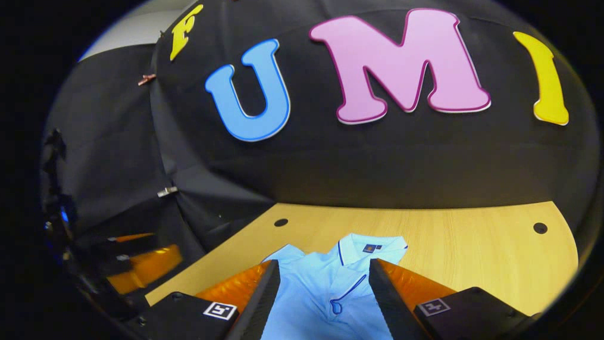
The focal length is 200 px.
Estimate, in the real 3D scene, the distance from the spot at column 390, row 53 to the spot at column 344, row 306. 580 mm
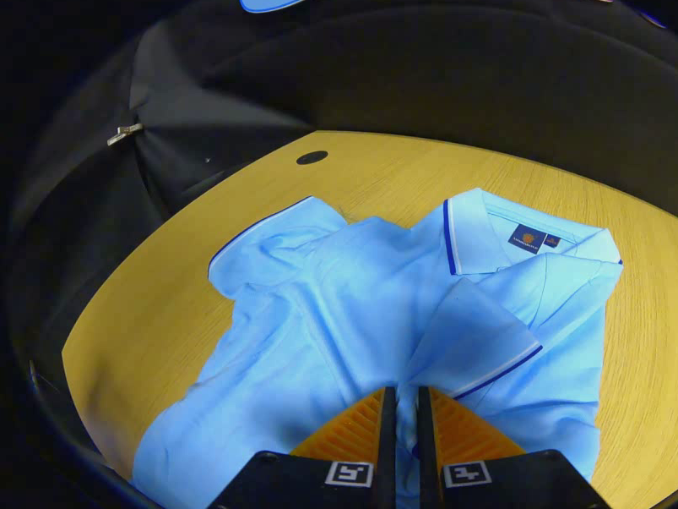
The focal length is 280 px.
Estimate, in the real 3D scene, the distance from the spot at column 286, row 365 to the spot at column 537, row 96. 382 mm
